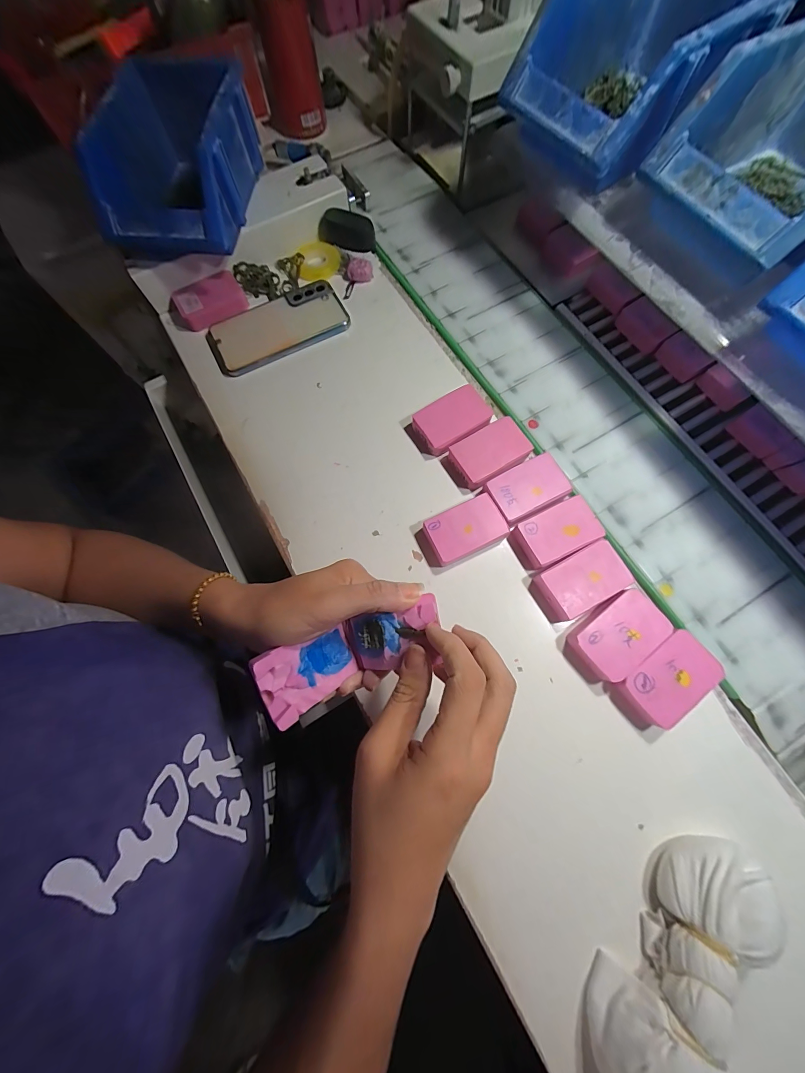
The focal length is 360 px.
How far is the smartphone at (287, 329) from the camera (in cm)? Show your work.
Opposite edges: (213, 354), (340, 300)
True size across the view ≈ 15.3 cm
Apparent size = √((340 − 213)² + (354 − 300)²) = 138 px
Distance from the camera = focal length × true size / apparent size = 360 × 15.3 / 138 = 39.9 cm
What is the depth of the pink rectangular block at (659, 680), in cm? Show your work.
Opposite edges: (628, 719), (708, 650)
True size across the view ≈ 8.4 cm
Apparent size = √((708 − 628)² + (719 − 650)²) = 106 px
Distance from the camera = focal length × true size / apparent size = 360 × 8.4 / 106 = 28.5 cm
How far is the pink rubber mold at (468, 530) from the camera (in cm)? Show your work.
Opposite edges: (422, 551), (500, 512)
True size across the view ≈ 7.9 cm
Apparent size = √((500 − 422)² + (551 − 512)²) = 87 px
Distance from the camera = focal length × true size / apparent size = 360 × 7.9 / 87 = 32.7 cm
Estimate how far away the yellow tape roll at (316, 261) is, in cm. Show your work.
Opposite edges: (297, 253), (340, 253)
True size across the view ≈ 5.0 cm
Apparent size = 340 − 297 = 43 px
Distance from the camera = focal length × true size / apparent size = 360 × 5.0 / 43 = 41.9 cm
